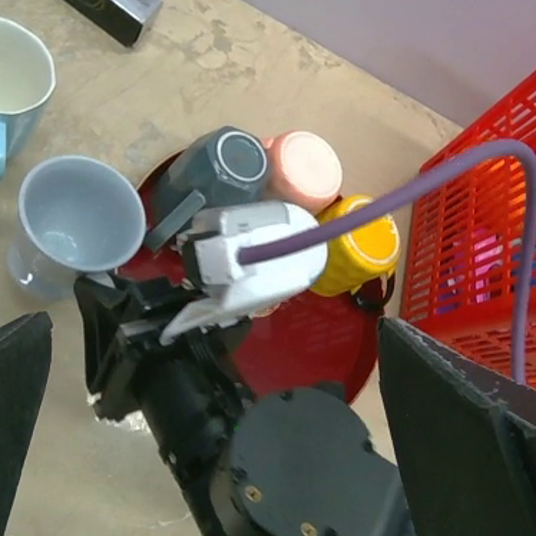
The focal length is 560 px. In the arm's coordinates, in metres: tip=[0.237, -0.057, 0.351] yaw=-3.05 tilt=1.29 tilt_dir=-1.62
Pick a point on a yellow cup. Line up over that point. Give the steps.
Yellow cup: pixel (363, 254)
Where the gripper would land: (27, 432)
Error right in the picture ~ 0.269 m
Error up in the picture ~ 0.164 m
Picture right, in the arm's axes = (cos(yaw), sin(yaw)) = (cos(-3.05), sin(-3.05)) = (-0.996, -0.091)
Picture up, in the arm's axes = (-sin(yaw), cos(yaw)) = (0.091, -0.996)
Move = error right * picture right + error up * picture up = 0.269 * (-0.996, -0.091) + 0.164 * (0.091, -0.996) = (-0.253, -0.188) m
Goal = tip + move = (0.237, -0.057) + (-0.253, -0.188) = (-0.016, -0.245) m
Distance to move = sqrt((-0.253)**2 + (-0.188)**2) = 0.315 m
Lined up to begin with (within 0.02 m)? 0.315 >= 0.02, so no
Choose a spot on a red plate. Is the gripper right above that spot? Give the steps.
Red plate: pixel (314, 340)
Where the gripper would land: (27, 432)
Error right in the picture ~ 0.269 m
Error up in the picture ~ 0.101 m
Picture right, in the arm's axes = (cos(yaw), sin(yaw)) = (cos(-3.05), sin(-3.05)) = (-0.996, -0.091)
Picture up, in the arm's axes = (-sin(yaw), cos(yaw)) = (0.091, -0.996)
Move = error right * picture right + error up * picture up = 0.269 * (-0.996, -0.091) + 0.101 * (0.091, -0.996) = (-0.259, -0.125) m
Goal = tip + move = (0.237, -0.057) + (-0.259, -0.125) = (-0.022, -0.182) m
Distance to move = sqrt((-0.259)**2 + (-0.125)**2) = 0.288 m
Lined up (within 0.02 m)? 0.288 >= 0.02, so no
